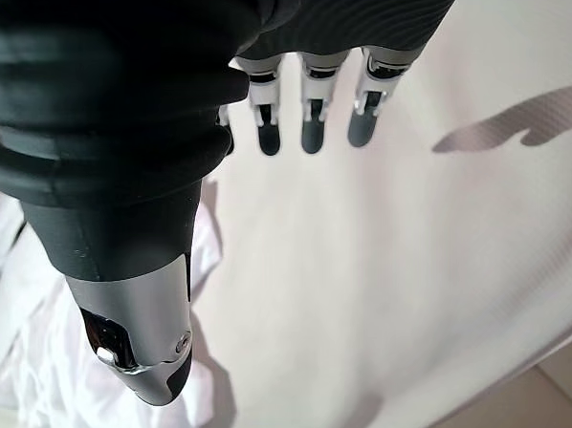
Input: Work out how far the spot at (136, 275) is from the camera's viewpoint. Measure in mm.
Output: 66 millimetres
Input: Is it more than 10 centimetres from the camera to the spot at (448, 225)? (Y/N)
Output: Y
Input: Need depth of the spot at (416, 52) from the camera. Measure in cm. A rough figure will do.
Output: 11 centimetres
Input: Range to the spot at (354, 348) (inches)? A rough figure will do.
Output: 10 inches
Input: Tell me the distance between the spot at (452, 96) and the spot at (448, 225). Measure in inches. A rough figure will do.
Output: 4 inches
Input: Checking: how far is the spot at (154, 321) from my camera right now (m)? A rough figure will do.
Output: 0.07 metres
